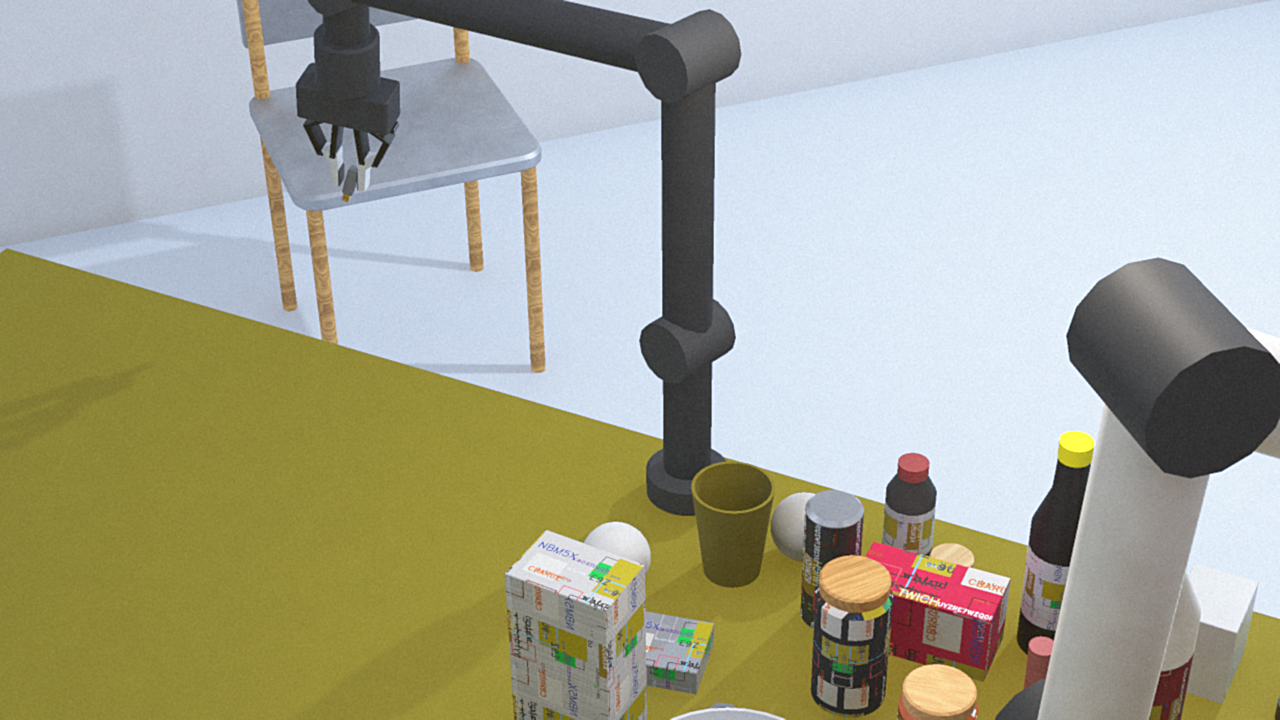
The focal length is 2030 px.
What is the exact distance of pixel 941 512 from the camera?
11.165ft

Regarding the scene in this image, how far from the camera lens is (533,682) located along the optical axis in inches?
68.07

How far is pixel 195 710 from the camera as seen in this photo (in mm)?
1813

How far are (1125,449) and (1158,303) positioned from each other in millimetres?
98

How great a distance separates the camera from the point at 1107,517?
52.33 inches

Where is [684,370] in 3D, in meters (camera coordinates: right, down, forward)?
(0.042, 0.010, 1.921)

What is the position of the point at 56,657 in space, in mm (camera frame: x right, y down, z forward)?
(-539, 275, 1872)

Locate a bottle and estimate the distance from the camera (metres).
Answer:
(1054, 540), 1.774 metres

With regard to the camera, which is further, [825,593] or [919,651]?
[919,651]

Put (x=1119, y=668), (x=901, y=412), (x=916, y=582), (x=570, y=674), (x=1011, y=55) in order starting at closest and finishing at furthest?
(x=1119, y=668) → (x=570, y=674) → (x=916, y=582) → (x=901, y=412) → (x=1011, y=55)

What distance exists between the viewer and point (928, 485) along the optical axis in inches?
75.53

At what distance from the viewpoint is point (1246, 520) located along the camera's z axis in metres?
3.38

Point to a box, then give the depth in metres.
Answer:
(677, 651), 1.831 metres

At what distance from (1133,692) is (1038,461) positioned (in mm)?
2144

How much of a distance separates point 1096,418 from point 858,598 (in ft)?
6.57

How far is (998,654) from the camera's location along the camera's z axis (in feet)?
6.11

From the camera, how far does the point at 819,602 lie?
174.2cm

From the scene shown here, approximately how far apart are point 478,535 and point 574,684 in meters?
0.34

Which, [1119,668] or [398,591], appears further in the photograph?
[398,591]
